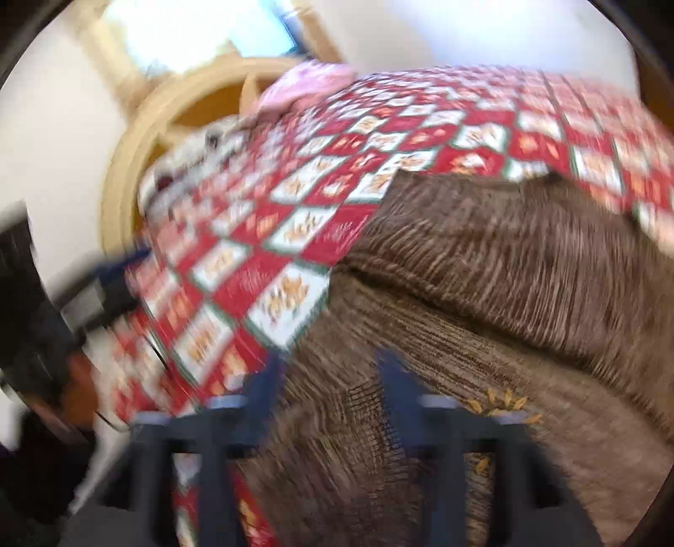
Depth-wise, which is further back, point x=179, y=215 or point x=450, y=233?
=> Point x=179, y=215
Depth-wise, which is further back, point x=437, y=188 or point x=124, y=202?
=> Point x=124, y=202
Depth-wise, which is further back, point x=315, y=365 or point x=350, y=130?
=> Point x=350, y=130
